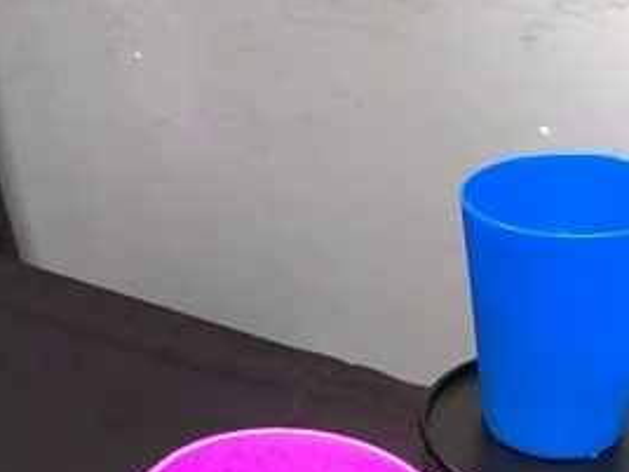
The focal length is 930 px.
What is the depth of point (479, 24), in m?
0.69
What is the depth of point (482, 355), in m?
0.30
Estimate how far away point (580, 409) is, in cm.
27.7
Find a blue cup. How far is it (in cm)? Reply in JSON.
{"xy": [555, 261], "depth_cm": 25.1}
